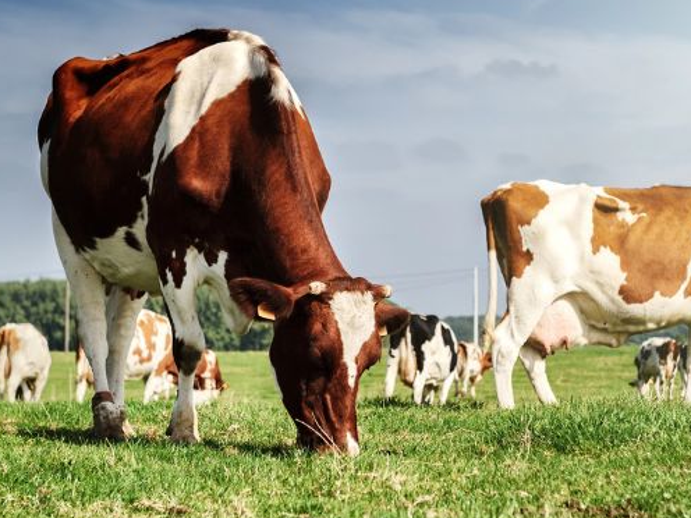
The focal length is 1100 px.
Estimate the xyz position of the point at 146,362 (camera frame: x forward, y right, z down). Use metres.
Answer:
(27.43, -4.87, 2.55)

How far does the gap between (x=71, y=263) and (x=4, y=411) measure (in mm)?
2667

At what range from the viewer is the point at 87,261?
10812 mm

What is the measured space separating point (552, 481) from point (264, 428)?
14.2 feet

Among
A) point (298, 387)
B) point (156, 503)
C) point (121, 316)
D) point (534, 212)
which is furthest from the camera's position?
point (534, 212)

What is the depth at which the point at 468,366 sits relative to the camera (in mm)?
26693

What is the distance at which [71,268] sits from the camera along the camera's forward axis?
1101 cm

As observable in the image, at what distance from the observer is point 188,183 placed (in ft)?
28.8

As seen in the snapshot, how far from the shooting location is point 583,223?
553 inches

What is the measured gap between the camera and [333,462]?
691 cm

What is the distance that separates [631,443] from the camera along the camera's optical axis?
7.85 m

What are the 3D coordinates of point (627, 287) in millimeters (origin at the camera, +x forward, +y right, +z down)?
(14059, 3658, 372)

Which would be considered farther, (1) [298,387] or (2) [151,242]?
(2) [151,242]

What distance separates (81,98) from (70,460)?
4.99 meters

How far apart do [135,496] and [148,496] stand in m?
0.08

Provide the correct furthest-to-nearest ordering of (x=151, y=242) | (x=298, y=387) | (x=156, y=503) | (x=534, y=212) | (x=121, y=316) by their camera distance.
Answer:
(x=534, y=212), (x=121, y=316), (x=151, y=242), (x=298, y=387), (x=156, y=503)

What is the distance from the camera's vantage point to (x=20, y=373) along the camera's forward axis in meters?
26.1

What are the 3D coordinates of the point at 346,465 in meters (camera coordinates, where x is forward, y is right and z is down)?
(6.90, 0.01, 1.29)

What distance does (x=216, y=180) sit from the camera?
28.9ft

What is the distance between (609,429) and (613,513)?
2.72 metres

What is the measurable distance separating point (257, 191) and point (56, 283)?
73.2 metres

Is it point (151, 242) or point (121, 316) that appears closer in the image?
point (151, 242)
